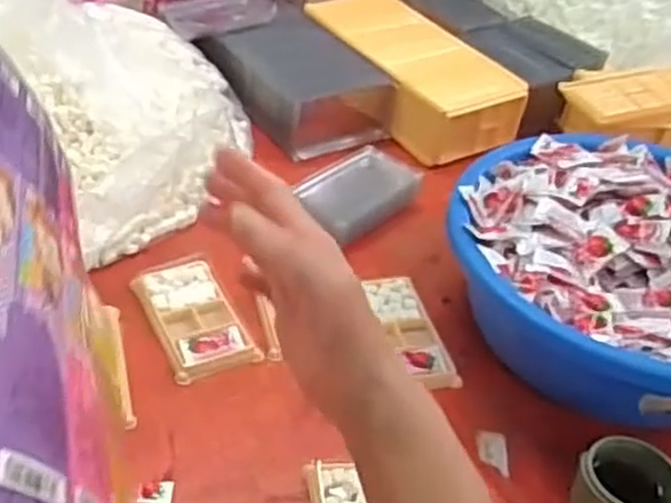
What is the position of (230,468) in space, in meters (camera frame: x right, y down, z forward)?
(-0.086, 0.173, 0.619)

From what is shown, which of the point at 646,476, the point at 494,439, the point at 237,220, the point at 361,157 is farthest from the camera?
the point at 361,157

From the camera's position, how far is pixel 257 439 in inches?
25.47

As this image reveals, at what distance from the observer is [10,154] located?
12.16 inches

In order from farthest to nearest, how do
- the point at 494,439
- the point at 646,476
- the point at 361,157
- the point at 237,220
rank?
the point at 361,157, the point at 494,439, the point at 646,476, the point at 237,220

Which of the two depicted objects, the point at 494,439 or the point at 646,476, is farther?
the point at 494,439

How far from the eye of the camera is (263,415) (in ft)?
2.189

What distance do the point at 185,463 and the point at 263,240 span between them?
321mm

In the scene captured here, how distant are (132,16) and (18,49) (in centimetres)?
17.6

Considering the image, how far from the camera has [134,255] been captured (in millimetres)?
793

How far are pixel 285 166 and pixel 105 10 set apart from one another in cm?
31.5

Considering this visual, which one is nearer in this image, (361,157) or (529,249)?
(529,249)

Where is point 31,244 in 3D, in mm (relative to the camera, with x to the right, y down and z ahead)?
(-121, -3, 299)

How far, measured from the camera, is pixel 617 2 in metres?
1.141

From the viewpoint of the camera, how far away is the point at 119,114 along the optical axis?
86.6 cm

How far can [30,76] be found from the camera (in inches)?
34.52

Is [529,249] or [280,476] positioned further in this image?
[529,249]

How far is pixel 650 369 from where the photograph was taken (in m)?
0.615

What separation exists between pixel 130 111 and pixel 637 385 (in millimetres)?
579

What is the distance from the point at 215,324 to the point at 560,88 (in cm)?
52.1

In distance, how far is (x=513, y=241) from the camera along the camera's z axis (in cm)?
70.4

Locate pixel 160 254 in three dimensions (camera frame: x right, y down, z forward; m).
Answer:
(-0.184, 0.003, 0.802)

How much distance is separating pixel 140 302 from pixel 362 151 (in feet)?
1.107
